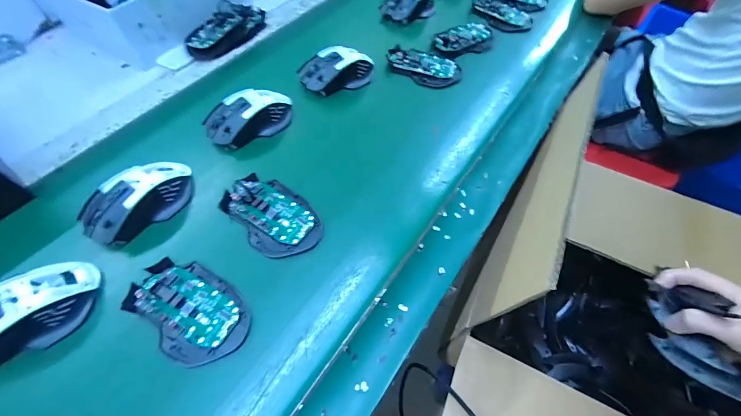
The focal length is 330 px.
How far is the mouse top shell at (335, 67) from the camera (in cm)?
48.1
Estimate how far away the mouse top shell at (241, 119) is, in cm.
42.7
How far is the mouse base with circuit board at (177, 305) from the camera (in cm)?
30.4
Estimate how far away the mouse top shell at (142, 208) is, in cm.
35.5
